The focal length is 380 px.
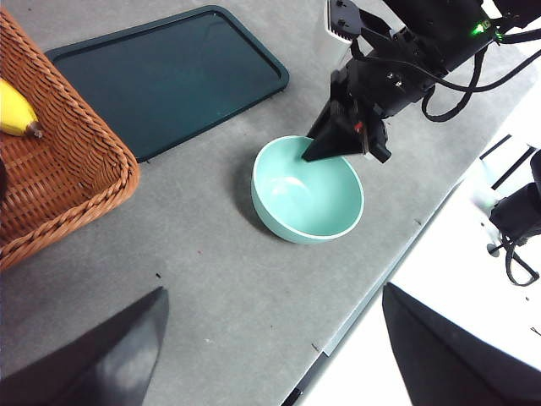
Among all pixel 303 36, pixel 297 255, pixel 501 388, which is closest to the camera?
pixel 501 388

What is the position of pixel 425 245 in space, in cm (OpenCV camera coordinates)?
(18.3, 5.2, 47.6)

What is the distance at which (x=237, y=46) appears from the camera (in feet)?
1.74

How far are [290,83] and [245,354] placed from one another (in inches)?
14.29

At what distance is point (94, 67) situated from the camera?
0.43m

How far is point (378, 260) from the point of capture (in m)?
0.44

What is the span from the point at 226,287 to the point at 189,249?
1.99 inches

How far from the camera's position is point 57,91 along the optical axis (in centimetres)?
32.9

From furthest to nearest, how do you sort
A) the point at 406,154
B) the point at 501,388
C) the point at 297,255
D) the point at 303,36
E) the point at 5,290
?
1. the point at 303,36
2. the point at 406,154
3. the point at 297,255
4. the point at 5,290
5. the point at 501,388

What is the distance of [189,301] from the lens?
1.132 feet

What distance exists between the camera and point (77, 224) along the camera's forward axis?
0.29 m

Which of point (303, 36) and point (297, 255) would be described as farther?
point (303, 36)

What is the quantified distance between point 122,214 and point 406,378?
31.7cm

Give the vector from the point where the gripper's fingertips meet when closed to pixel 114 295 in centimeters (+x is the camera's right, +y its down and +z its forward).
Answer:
(-13.8, 4.8, 20.3)

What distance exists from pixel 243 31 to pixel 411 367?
1.746 feet

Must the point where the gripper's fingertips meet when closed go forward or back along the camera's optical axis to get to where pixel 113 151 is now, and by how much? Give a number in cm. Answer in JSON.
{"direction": "forward", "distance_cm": 19.6}

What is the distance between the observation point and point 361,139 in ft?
1.22

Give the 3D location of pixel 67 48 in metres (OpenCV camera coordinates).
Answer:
(-0.229, -0.169, 0.422)

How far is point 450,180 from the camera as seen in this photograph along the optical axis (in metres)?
0.55

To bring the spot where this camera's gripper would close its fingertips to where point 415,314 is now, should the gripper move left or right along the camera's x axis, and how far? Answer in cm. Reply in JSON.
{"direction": "right", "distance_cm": 3.4}

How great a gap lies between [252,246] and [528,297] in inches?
14.37

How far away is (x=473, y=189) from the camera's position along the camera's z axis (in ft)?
1.83

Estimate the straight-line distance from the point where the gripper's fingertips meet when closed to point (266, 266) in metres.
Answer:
0.27

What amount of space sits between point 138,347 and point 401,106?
0.32 meters

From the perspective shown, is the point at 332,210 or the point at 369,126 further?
the point at 332,210

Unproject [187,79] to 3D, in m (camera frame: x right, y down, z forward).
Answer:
(-0.109, -0.151, 0.468)

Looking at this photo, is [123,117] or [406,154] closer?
[123,117]
